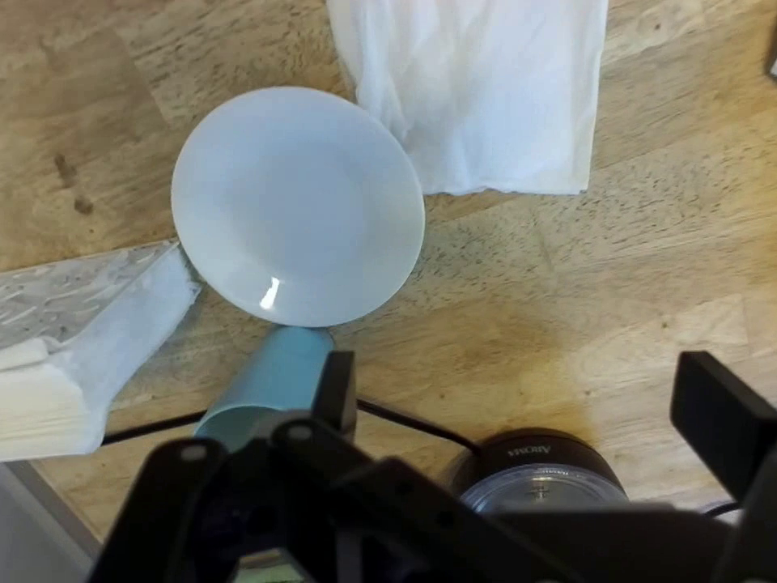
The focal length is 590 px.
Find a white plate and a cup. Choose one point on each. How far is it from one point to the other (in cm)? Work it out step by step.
White plate: at (299, 206), depth ≈ 40.2 cm
Cup: at (274, 376), depth ≈ 35.9 cm
Difference across the image ≈ 11.0 cm
Depth difference = 40.2 - 35.9 = 4.3 cm
Straight-line distance = sqrt(difference across the image^2 + depth difference^2) = sqrt(11.0^2 + 4.3^2) = 11.8 cm
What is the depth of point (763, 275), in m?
0.423
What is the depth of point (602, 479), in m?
0.446
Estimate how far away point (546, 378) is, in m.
0.470
